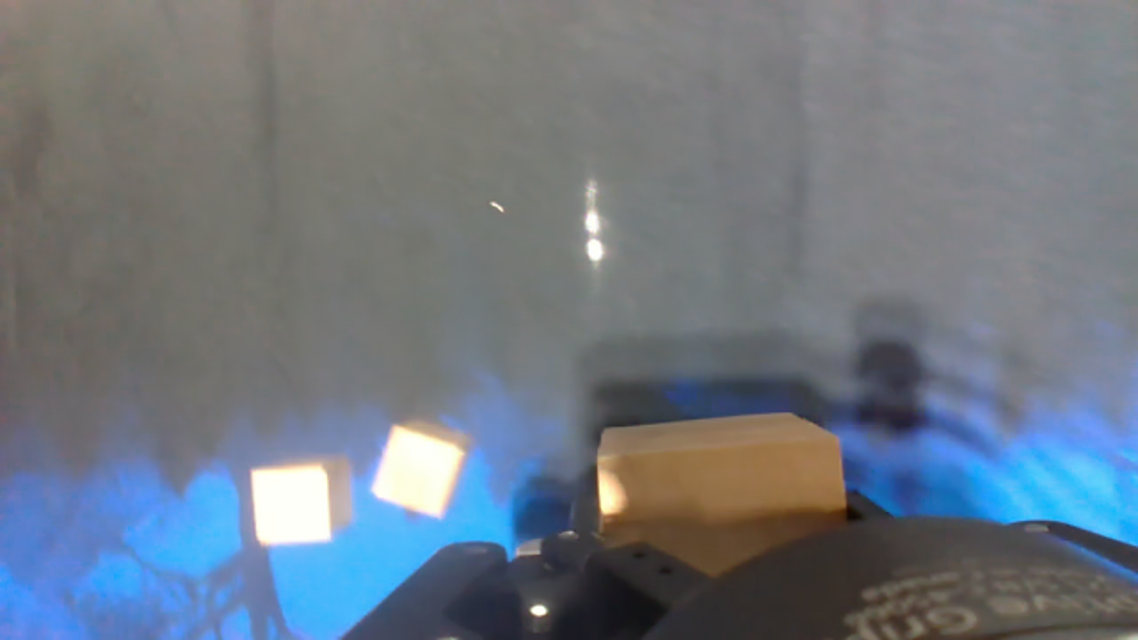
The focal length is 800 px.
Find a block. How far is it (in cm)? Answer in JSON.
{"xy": [303, 489], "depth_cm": 33.2}
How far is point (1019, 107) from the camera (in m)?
0.34
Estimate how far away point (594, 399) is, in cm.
35.4
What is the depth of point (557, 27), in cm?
34.6
